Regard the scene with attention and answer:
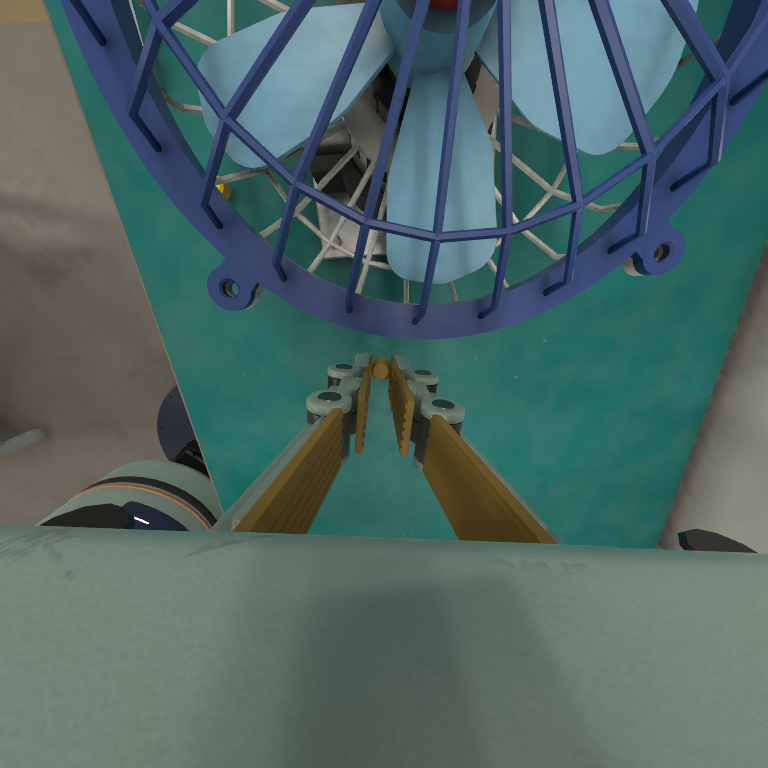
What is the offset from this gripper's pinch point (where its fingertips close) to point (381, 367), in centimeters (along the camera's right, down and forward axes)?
(0.0, -1.2, 1.0)

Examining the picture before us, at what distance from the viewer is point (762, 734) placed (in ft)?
0.061

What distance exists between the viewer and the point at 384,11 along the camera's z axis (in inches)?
3.95

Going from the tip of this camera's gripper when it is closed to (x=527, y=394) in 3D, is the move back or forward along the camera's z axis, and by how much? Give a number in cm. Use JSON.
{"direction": "forward", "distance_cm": 10.3}

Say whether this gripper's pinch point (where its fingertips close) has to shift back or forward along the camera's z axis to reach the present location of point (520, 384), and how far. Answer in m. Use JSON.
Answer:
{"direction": "forward", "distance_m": 0.099}

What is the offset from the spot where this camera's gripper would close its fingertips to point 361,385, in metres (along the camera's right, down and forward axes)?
(-0.010, 0.002, -0.055)

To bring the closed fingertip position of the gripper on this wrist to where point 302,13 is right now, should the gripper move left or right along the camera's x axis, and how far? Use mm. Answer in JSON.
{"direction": "left", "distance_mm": 18}

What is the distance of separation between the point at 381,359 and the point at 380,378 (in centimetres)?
1.5

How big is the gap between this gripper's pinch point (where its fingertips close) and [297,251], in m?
0.151

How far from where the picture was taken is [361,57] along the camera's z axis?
10.7 cm

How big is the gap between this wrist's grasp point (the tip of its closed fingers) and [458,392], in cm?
13.1

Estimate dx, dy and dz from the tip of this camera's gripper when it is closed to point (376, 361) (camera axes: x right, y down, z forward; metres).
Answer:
(-0.004, -0.017, 0.012)

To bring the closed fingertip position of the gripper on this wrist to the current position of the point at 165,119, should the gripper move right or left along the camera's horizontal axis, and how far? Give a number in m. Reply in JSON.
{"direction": "left", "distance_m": 0.080}

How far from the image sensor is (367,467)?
328 mm

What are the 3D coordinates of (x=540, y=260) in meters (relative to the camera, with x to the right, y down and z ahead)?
(0.149, -0.118, 0.257)

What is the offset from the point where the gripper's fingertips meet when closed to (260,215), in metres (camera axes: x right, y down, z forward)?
(-0.106, -0.147, 0.036)

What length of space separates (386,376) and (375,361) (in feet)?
0.049

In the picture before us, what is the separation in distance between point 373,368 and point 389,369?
0.013 meters

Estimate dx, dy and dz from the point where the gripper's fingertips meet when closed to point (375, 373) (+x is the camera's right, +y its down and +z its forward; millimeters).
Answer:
(-5, -7, 12)

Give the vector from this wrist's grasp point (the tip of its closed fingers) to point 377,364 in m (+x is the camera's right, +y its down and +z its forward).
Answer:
(-0.003, -0.014, 0.010)
